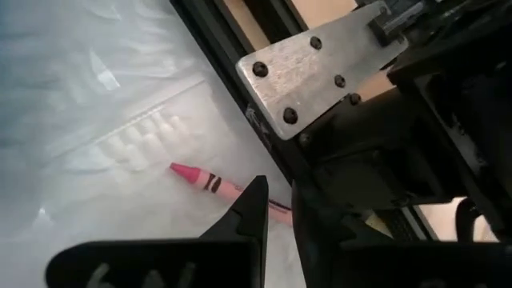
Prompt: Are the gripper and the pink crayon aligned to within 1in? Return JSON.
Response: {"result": false}

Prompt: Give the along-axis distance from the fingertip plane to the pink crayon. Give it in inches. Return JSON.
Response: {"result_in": 0.8}

